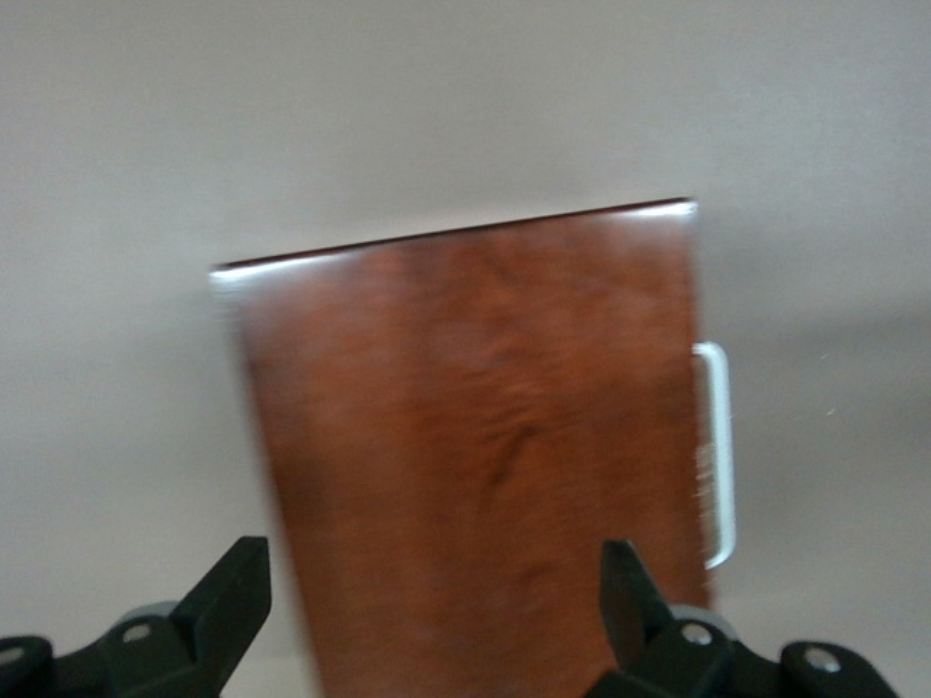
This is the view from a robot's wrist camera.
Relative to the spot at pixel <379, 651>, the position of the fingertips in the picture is higher.
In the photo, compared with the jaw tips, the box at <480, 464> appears higher.
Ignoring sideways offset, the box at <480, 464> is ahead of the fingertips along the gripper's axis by 16 cm.
